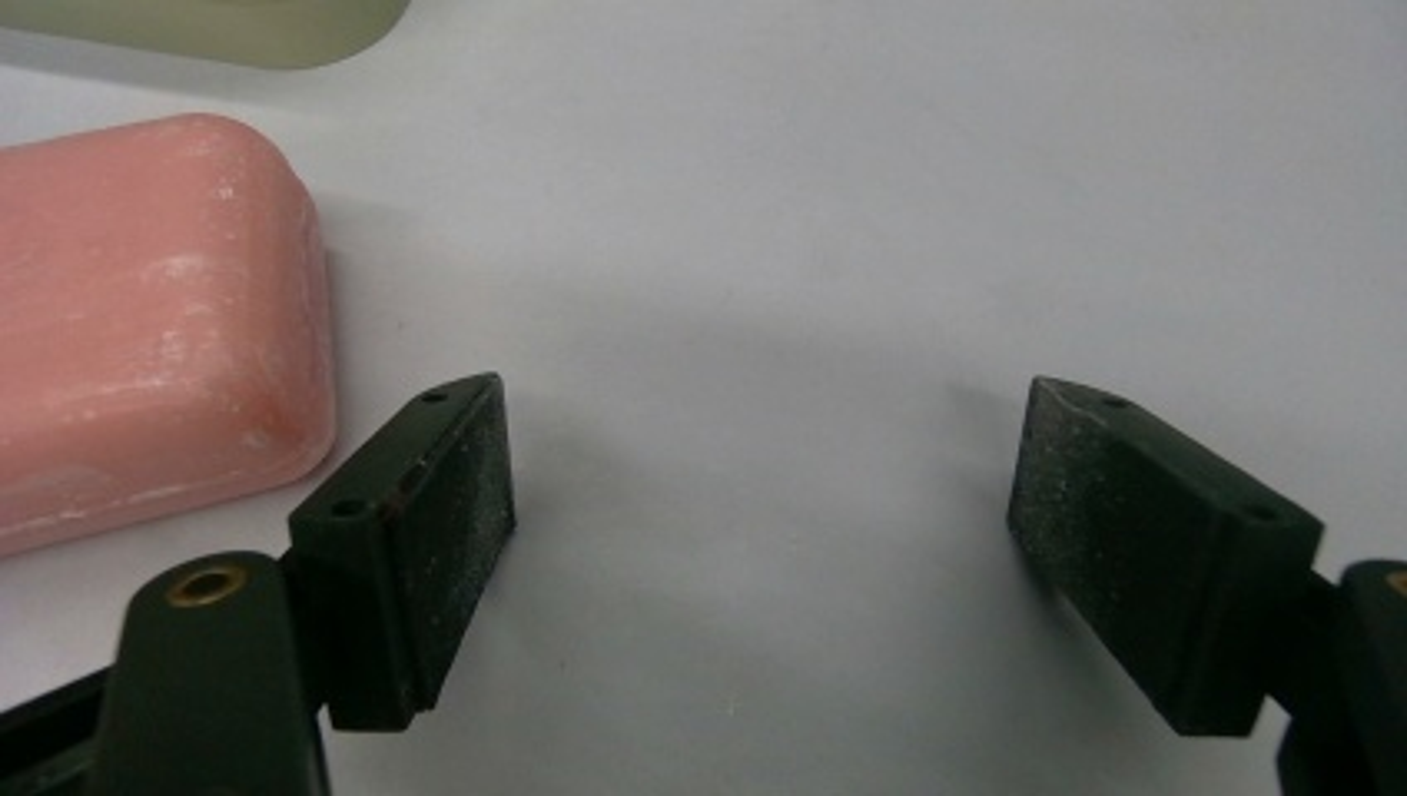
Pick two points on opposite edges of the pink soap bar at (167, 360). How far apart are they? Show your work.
Real size ≈ 5.3 cm
Endpoints: (167, 121), (167, 512)
Apparent size = 512 − 121 = 391 px
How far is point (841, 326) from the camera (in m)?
0.121
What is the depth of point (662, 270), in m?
0.126
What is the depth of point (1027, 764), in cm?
9.1
